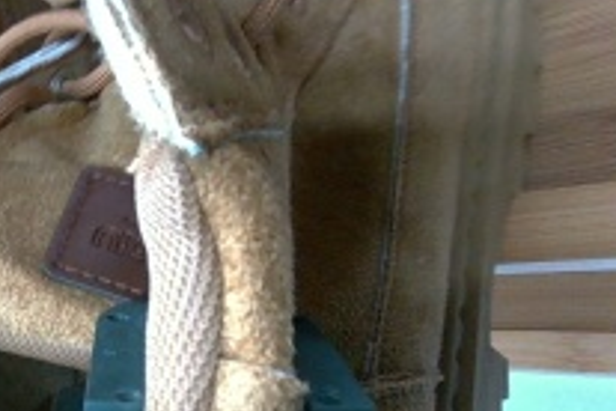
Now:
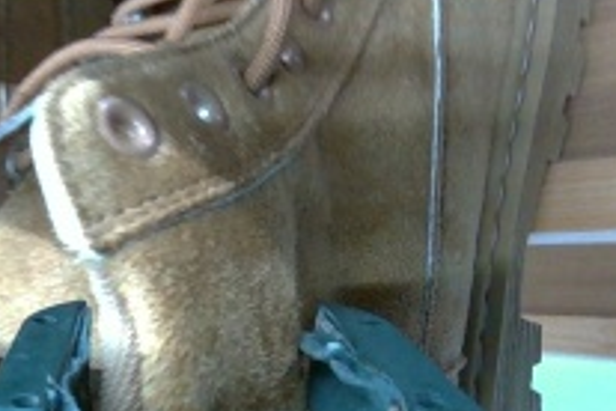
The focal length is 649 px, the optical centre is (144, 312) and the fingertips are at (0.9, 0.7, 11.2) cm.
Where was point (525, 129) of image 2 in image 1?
[494, 149]
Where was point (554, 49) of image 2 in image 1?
[516, 81]
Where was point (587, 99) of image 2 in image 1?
[543, 129]
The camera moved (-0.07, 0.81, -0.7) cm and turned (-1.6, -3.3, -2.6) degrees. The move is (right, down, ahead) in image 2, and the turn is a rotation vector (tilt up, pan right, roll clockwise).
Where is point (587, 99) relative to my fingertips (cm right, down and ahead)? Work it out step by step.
Match in image 1: (543, 129)
Lens distortion: small
Corrected for the turn = (543, 129) rotated by (1.6, 3.3, 2.6) degrees = (609, 122)
Shift in y = 122 - 99 = 23 px
Pixels from centre = 122 - 312 = -190 px
Depth = (focal length × move down - pixels from centre × move ahead) / shift = (649 × 0.81 - (-190) × (-0.7)) / 23 = (525.69 - 133) / 23 = 392.69 / 23 = 17.1 cm
Right of the camera ≈ 11.8 cm
Down from the camera ≈ -5.7 cm
Offset = (right, down, depth) - fingertips = (11.8, -5.7, 17.1) - (0.9, 0.7, 11.2) = (10.9, -6.4, 5.9) cm
Between the fingers? no
